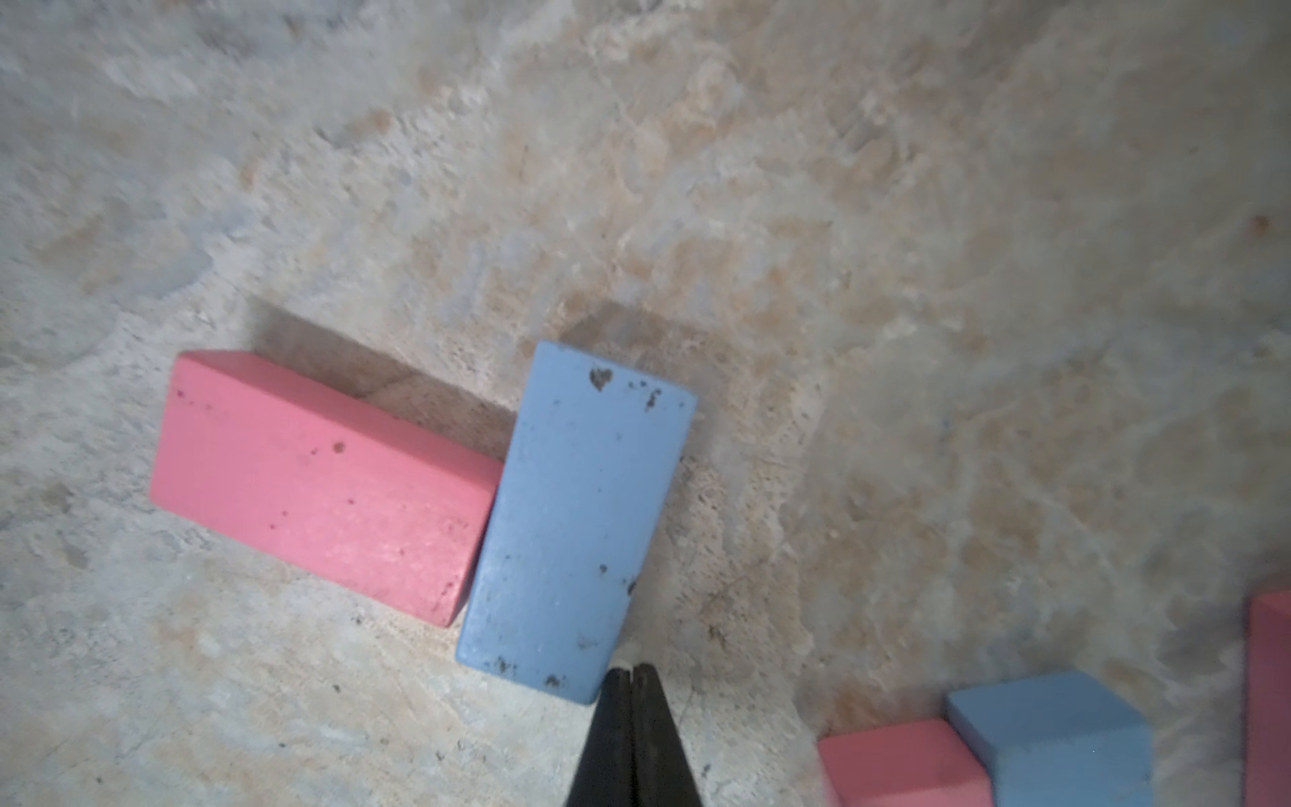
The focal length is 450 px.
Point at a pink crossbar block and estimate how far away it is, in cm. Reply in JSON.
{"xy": [289, 466], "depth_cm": 8.2}
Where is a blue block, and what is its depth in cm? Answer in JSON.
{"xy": [602, 424], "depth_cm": 7.8}
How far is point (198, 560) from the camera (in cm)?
10.3
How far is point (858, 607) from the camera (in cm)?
9.7
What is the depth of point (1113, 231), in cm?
8.3
